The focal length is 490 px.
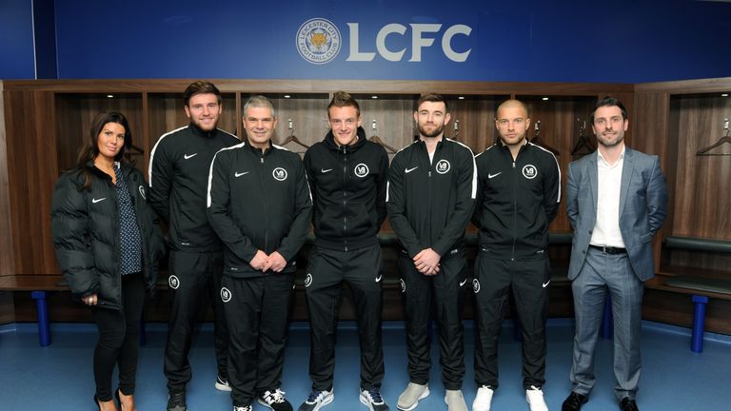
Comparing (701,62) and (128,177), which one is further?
(701,62)

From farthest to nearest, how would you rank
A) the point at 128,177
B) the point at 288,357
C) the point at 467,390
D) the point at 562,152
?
1. the point at 562,152
2. the point at 288,357
3. the point at 467,390
4. the point at 128,177

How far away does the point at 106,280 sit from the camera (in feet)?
7.09

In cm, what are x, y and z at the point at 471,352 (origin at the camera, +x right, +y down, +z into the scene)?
(73, 101, 336)

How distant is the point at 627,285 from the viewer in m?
2.42

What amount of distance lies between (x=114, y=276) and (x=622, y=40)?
15.1ft

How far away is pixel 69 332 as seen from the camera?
149 inches

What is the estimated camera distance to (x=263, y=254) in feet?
7.66

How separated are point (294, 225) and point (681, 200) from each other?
3311 millimetres

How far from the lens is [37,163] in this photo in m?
3.71

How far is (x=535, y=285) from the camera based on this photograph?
2494 millimetres

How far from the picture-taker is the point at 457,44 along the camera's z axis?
14.4 ft

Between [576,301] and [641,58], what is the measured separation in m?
3.08

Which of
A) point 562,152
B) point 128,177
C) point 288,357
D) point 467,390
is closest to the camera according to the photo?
point 128,177

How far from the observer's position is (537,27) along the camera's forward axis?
175 inches

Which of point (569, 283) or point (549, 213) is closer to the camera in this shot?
point (549, 213)

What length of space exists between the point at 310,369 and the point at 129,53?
325cm

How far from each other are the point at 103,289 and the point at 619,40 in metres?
4.63

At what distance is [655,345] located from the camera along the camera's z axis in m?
3.51

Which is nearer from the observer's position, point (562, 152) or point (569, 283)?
point (569, 283)

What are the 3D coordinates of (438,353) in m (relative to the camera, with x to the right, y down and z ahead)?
(0.50, 1.02, 3.35)

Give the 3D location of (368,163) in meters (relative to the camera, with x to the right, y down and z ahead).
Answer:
(0.02, -0.22, 2.52)

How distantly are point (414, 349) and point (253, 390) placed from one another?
858mm
